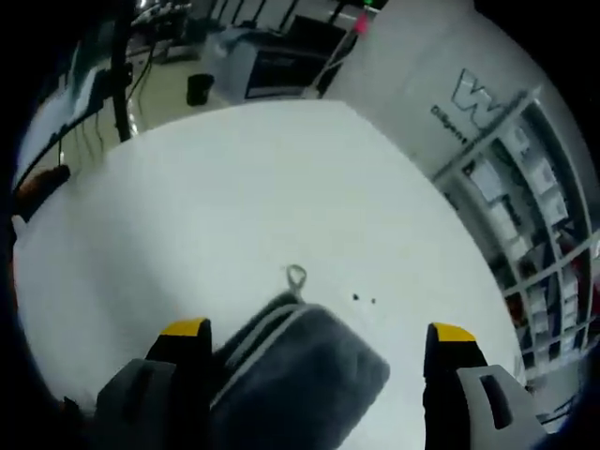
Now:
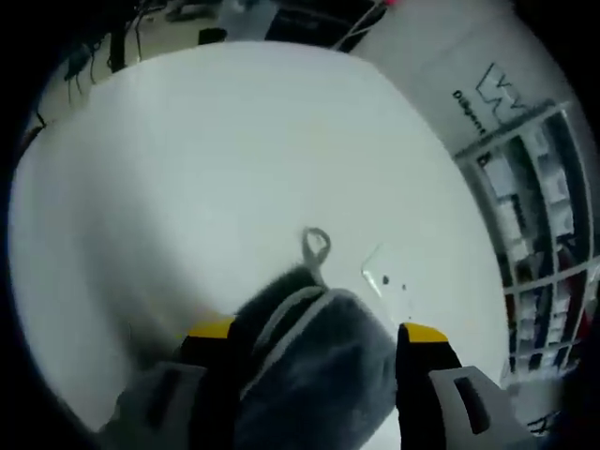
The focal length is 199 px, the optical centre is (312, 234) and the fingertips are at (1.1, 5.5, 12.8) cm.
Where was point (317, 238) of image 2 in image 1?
[296, 271]
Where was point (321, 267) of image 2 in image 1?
[301, 290]
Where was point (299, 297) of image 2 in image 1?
[276, 314]
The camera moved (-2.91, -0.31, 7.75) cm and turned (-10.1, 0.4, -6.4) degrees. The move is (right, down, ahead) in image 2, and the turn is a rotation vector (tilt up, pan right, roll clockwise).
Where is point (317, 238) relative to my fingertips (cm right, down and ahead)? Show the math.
Match in image 1: (296, 271)
Lens distortion: small
Corrected for the turn = (296, 271) rotated by (10.1, -0.4, 6.4) degrees = (293, 234)
Disparity in x = 293 - 317 = -24 px
Pixels from centre = 293 - 312 = -19 px
Depth = (focal length * move right - pixels from centre * move ahead) / disparity = (199 * (-2.91) - (-19) * 7.75) / (-24) = (-579.09 - (-147.25)) / (-24) = -431.84 / (-24) = 18.0 cm
Right of the camera = (x - centre x) * depth / focal length = (317 - 312) * 18.0 / 199 = 0.5 cm
Down from the camera = (y - centre y) * depth / focal length = (238 - 234) * 18.0 / 199 = 0.4 cm
From the fingertips = (right, down, depth) - fingertips = (0.5, 0.4, 18.0) - (1.1, 5.5, 12.8) = (-0.6, -5.1, 5.2) cm
Between the fingers? no
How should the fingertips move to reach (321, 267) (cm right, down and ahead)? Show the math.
Match in image 1: (301, 290)
Lens distortion: small
Corrected for the turn = (301, 290) rotated by (10.1, -0.4, 6.4) degrees = (296, 252)
Disparity in x = 296 - 321 = -25 px
Pixels from centre = 296 - 312 = -16 px
Depth = (focal length * move right - pixels from centre * move ahead) / disparity = (199 * (-2.91) - (-16) * 7.75) / (-25) = (-579.09 - (-124)) / (-25) = -455.09 / (-25) = 18.2 cm
Right of the camera = (x - centre x) * depth / focal length = (321 - 312) * 18.2 / 199 = 0.8 cm
Down from the camera = (y - centre y) * depth / focal length = (267 - 234) * 18.2 / 199 = 3.0 cm
From the fingertips = (right, down, depth) - fingertips = (0.8, 3.0, 18.2) - (1.1, 5.5, 12.8) = (-0.3, -2.5, 5.4) cm
Between the fingers? no
